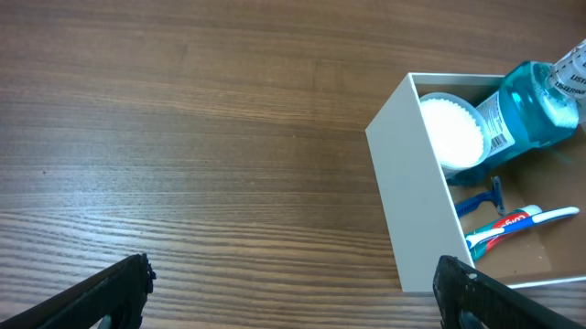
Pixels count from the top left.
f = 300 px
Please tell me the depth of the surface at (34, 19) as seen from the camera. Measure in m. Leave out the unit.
0.346
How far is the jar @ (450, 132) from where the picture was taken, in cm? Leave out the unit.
27.9
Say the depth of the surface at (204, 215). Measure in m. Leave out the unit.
0.288
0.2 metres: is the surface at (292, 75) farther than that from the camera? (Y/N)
Y
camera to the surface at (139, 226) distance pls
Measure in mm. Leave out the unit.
274
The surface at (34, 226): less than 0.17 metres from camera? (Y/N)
N
